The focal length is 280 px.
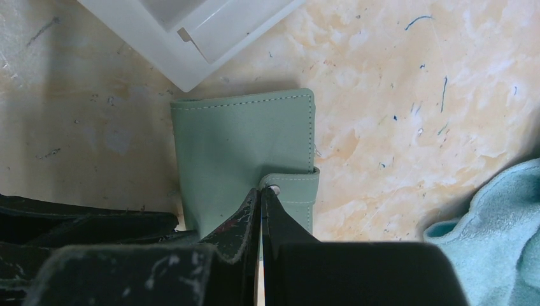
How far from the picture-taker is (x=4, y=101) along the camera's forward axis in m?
0.12

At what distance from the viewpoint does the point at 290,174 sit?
155 millimetres

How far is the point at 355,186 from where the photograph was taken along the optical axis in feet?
0.64

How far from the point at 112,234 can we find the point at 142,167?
37 mm

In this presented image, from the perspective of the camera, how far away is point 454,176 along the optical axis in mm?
220

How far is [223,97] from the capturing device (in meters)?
0.15

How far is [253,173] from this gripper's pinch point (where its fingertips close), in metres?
0.01

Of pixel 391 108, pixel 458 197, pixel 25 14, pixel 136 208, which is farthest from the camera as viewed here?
pixel 458 197

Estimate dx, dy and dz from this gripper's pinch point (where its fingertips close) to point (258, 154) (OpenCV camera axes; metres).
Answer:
(-0.002, -0.021, 0.000)

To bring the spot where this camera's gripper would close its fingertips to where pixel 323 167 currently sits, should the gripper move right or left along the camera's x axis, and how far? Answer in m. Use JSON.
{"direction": "right", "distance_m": 0.039}

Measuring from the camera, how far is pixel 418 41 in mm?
167

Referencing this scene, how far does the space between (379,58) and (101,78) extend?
5.94 inches

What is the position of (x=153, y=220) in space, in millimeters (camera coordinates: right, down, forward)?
(-64, 36, 150)

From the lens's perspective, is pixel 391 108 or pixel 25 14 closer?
pixel 25 14

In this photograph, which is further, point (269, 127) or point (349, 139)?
point (349, 139)

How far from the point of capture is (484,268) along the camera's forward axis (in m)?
0.26

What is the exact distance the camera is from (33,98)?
0.12 m

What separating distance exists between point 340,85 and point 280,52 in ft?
0.14

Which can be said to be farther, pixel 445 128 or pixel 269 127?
pixel 445 128

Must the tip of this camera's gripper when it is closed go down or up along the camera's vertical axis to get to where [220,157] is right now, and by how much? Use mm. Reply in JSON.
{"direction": "up", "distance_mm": 19}

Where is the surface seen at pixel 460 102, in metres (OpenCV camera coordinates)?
(0.134, -0.037, 0.193)

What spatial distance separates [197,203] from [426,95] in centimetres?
16.2

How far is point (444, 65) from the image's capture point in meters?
0.18

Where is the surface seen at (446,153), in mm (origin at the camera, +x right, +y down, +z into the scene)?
(134, -1, 208)

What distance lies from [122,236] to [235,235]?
0.08m

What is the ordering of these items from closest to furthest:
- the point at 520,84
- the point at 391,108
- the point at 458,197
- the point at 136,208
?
the point at 136,208 → the point at 391,108 → the point at 520,84 → the point at 458,197

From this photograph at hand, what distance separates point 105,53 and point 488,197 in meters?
0.29
